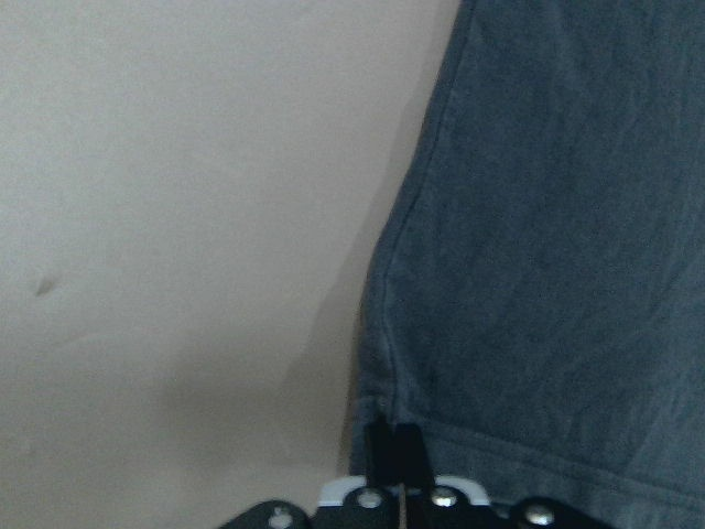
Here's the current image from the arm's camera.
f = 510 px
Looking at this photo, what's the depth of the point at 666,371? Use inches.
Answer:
8.9in
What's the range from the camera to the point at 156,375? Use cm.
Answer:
15.4cm
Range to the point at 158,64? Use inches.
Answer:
6.4in
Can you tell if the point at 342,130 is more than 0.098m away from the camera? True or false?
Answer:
True
